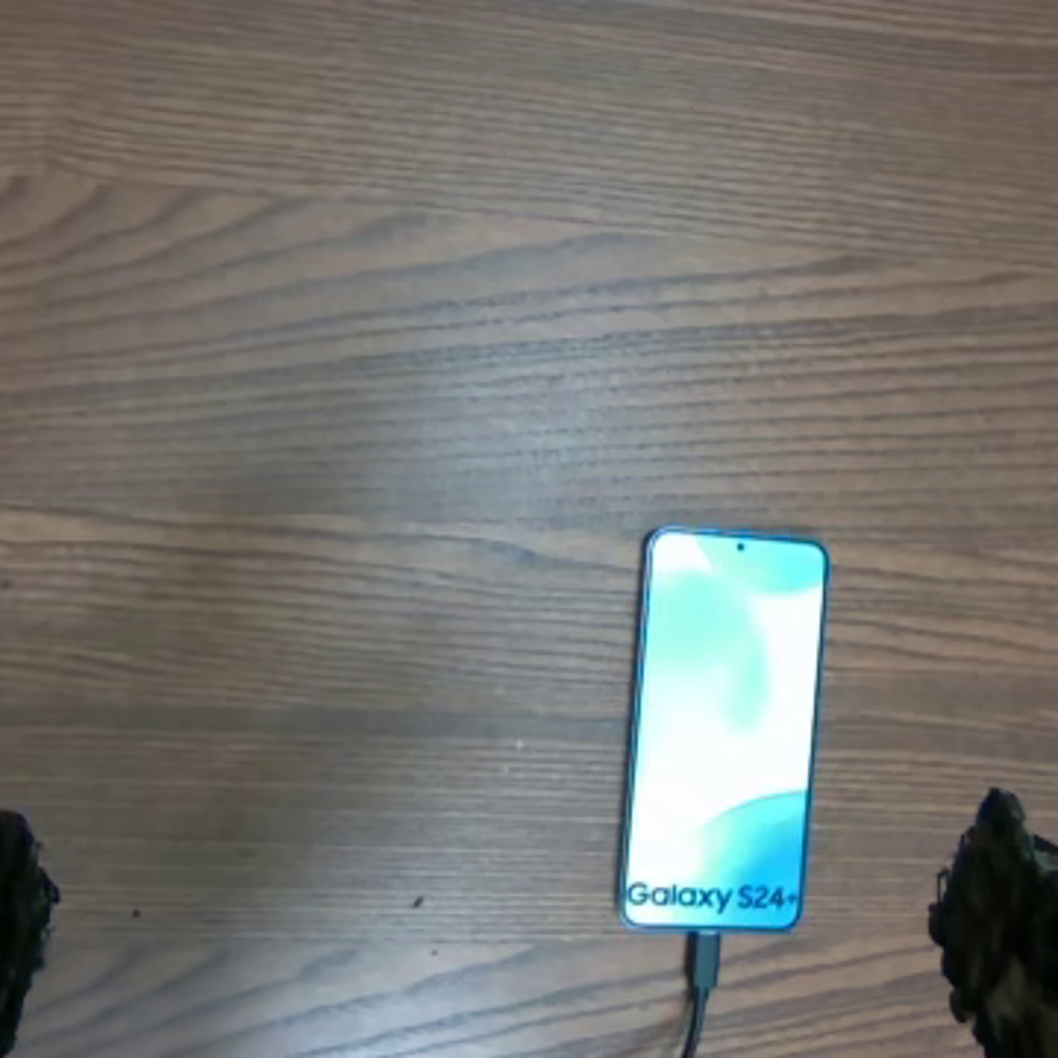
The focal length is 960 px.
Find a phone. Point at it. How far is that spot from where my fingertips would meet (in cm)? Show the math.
Where the fingertips would meet: pixel (501, 868), depth: about 9.5 cm
Phone: pixel (733, 601), depth: about 37.8 cm
Forward = object depth - fingertip depth = 37.8 - 9.5 = 28.3 cm
Right of the fingertips: about 8.9 cm
Down from the fingertips: about -0.6 cm
Total distance = sqrt(forward^2 + right^2 + down^2) = sqrt(28.3^2 + 8.9^2 + (-0.6)^2) = 29.7 cm
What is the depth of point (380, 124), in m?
0.37
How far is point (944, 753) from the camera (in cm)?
40.1
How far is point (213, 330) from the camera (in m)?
0.36
